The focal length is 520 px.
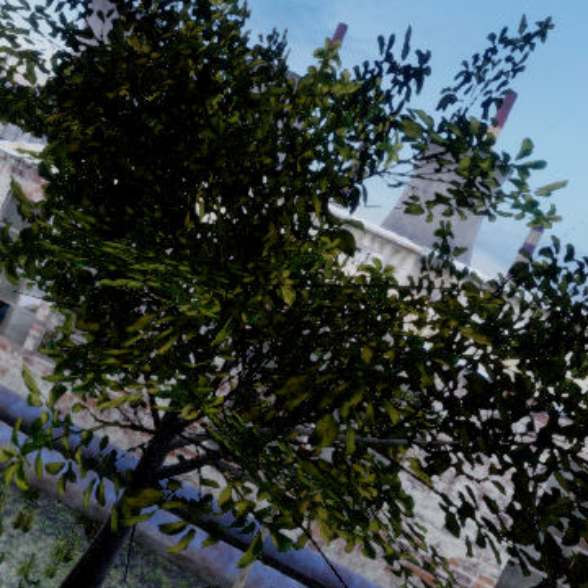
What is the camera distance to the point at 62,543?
8.02 m

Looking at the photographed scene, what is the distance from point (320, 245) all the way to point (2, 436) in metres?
7.08

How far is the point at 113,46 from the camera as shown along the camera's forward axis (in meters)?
3.15

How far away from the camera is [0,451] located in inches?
140

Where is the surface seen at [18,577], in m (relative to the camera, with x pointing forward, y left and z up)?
(7.39, 3.93, -3.96)

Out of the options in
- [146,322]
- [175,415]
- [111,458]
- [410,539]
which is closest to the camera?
[146,322]

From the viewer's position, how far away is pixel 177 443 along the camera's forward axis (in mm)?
5885

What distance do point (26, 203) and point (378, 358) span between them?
2.39 m

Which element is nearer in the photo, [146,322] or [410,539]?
[146,322]

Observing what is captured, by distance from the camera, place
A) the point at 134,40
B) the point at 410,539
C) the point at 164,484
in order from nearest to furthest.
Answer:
the point at 134,40 → the point at 410,539 → the point at 164,484

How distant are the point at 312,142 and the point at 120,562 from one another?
7971 millimetres

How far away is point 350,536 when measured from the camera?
3546 mm

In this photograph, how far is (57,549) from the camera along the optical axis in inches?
315

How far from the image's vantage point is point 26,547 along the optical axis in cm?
791

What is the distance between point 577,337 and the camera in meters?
3.42

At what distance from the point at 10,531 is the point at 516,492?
773 centimetres

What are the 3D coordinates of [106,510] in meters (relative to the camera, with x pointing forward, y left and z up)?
(7.93, 2.86, -3.20)

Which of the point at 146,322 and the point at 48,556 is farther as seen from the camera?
the point at 48,556

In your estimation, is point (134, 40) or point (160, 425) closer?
point (134, 40)

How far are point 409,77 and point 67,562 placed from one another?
27.1 feet

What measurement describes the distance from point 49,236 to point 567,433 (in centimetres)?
328

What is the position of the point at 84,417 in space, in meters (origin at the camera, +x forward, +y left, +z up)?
(11.22, 4.64, -2.64)

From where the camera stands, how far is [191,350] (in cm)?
413
